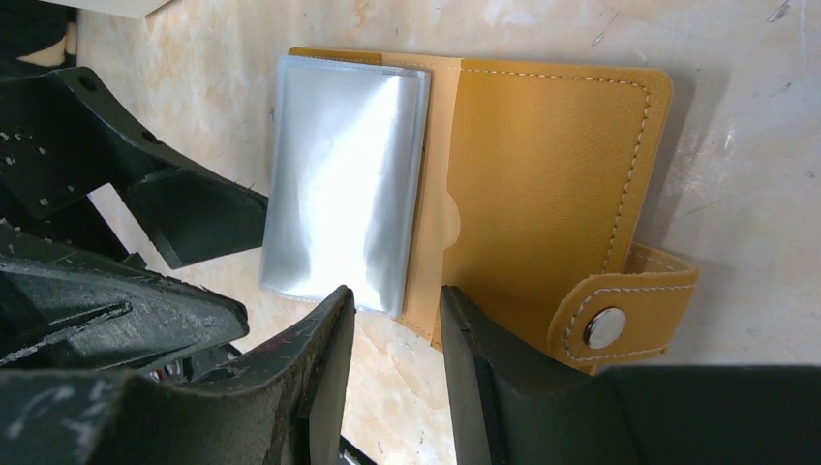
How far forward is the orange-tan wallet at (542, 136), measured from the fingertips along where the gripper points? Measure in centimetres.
1.3 centimetres
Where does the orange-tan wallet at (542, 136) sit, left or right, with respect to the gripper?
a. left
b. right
b
